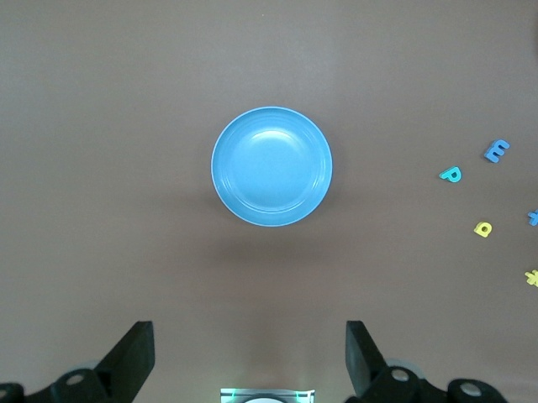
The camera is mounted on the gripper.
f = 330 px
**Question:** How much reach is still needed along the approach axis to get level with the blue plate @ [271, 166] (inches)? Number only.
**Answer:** 15.6

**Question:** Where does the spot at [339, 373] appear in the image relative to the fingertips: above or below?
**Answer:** below

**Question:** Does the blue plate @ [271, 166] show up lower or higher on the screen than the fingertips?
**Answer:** higher

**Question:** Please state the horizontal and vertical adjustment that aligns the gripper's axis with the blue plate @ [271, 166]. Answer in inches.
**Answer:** 0.3 right; 3.7 up

